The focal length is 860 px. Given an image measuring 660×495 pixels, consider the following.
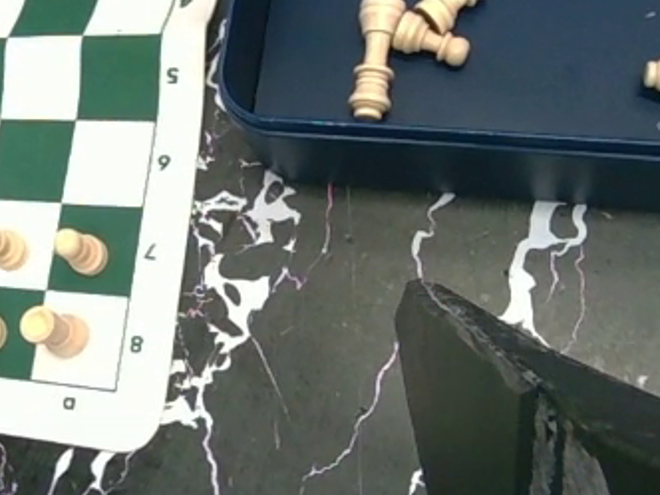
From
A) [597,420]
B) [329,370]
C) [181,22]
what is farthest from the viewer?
[181,22]

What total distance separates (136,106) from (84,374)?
0.370 feet

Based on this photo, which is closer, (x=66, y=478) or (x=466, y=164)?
(x=466, y=164)

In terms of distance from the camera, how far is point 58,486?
323 mm

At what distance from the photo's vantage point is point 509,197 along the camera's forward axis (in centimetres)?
32.5

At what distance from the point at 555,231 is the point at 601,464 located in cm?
24.7

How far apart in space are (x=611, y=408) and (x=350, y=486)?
0.228 m

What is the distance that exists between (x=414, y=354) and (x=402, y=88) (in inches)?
8.38

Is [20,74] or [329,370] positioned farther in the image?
[20,74]

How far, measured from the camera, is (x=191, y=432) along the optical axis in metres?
0.322

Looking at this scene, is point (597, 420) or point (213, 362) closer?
point (597, 420)

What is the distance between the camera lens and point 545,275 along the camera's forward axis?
1.048 feet

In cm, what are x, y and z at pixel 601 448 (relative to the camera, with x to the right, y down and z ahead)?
(2.4, 1.8, 8.3)

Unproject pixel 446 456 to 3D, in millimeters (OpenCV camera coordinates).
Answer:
(16, 29, 128)

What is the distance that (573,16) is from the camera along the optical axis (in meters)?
0.338

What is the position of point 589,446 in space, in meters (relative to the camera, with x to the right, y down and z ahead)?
(0.023, 0.018, 0.085)

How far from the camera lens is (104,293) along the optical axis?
0.337m

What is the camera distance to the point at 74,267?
0.335 m

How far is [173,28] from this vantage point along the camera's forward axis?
0.354m

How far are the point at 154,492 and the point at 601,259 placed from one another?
18.1 centimetres

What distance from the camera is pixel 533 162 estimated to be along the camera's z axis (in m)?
0.285

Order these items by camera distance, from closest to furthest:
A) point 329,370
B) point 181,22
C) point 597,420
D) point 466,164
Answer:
point 597,420 → point 466,164 → point 329,370 → point 181,22

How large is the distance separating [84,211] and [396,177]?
0.421ft
